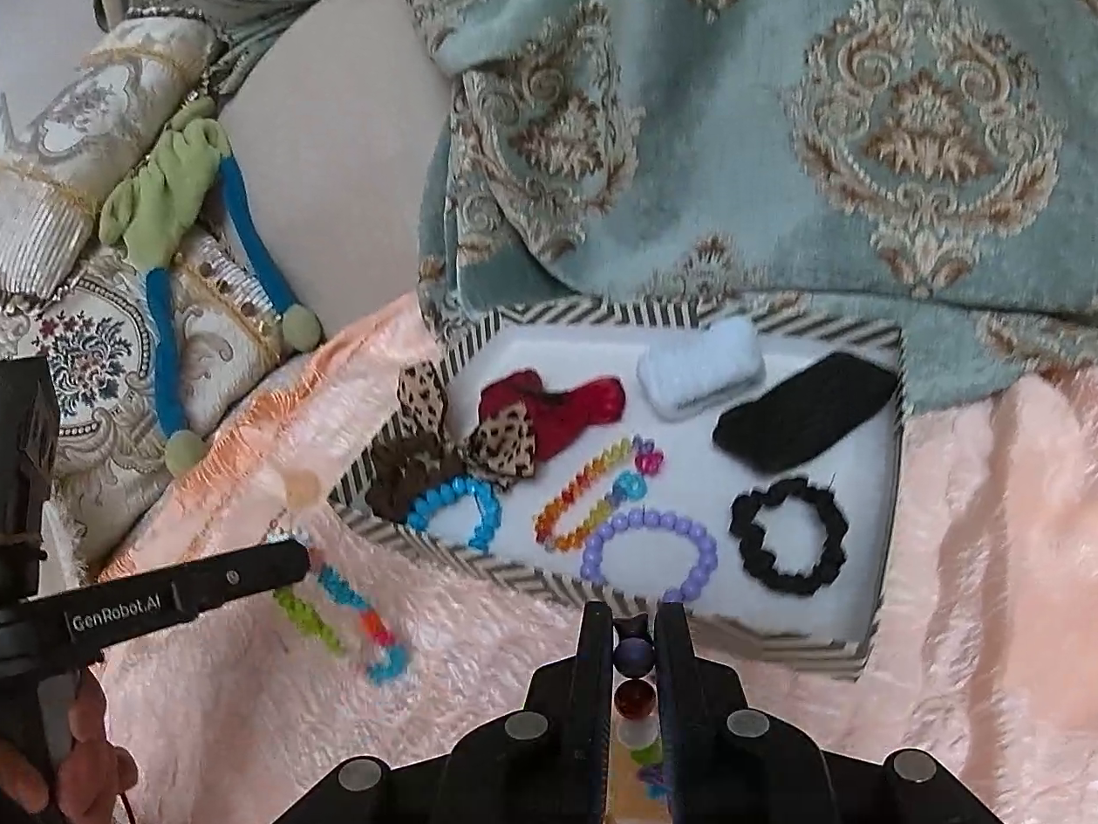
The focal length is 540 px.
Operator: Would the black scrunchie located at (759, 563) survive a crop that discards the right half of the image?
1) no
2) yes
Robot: 1
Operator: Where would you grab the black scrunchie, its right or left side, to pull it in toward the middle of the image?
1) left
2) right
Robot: 1
